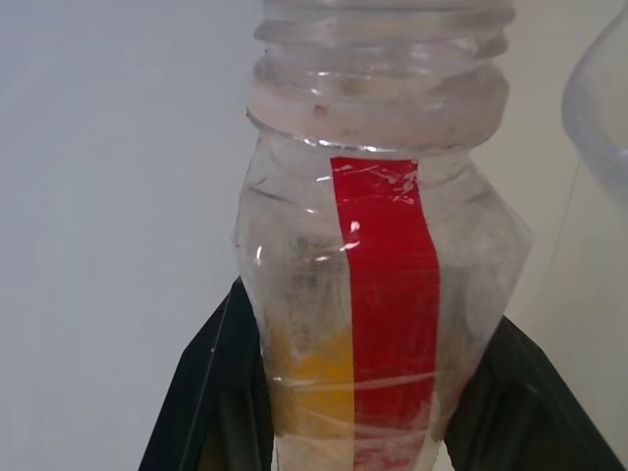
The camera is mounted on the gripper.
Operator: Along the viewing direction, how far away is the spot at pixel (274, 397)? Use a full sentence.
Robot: The spot at pixel (274, 397) lies at roughly 6.8 cm from the camera.
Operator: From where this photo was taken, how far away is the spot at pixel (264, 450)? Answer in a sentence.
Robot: The distance between the camera and the spot at pixel (264, 450) comes out to 6.8 cm.
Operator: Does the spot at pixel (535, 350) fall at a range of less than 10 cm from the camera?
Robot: Yes
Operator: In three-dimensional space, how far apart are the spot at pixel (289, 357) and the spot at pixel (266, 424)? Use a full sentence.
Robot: The Euclidean distance from the spot at pixel (289, 357) to the spot at pixel (266, 424) measures 1.4 cm.
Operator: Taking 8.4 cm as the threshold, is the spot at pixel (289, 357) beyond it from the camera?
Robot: No
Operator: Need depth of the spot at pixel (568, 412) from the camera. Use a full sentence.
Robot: Measured from the camera, the spot at pixel (568, 412) is 6.1 cm away.
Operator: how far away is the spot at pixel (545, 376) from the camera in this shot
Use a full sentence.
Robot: The depth at the spot at pixel (545, 376) is 6.4 cm.
